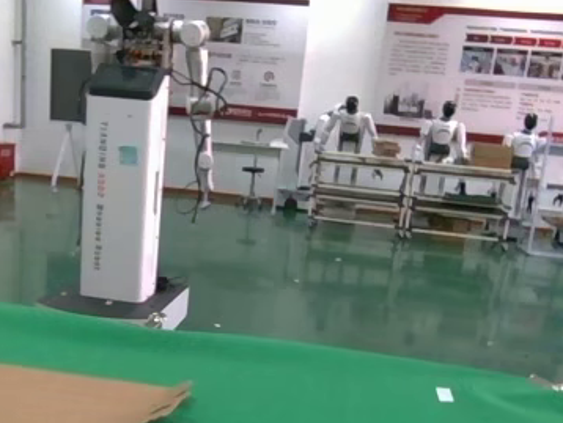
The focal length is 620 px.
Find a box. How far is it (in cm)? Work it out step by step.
Pixel: (486, 156)
Opposite edges: (470, 153), (512, 158)
Size in pixels = sqrt((512 - 470)**2 + (158 - 153)**2) = 42 px
Real size ~ 37.5 cm
Distance = focal length * real size / size in pixels = 620 * 37.5 / 42 = 553.6 cm
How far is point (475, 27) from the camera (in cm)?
597.9
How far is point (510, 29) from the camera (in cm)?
592.7
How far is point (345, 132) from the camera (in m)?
6.061
